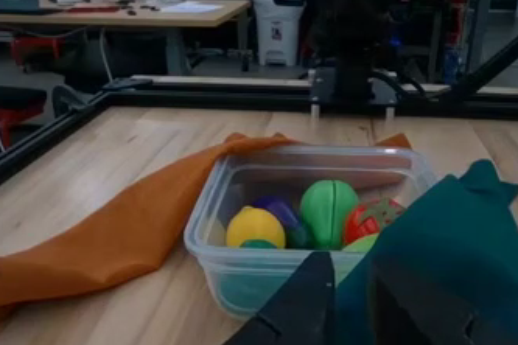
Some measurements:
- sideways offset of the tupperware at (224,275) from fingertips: 59 mm to the left
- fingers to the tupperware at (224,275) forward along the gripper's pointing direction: 172 mm
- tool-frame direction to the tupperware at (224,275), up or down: down
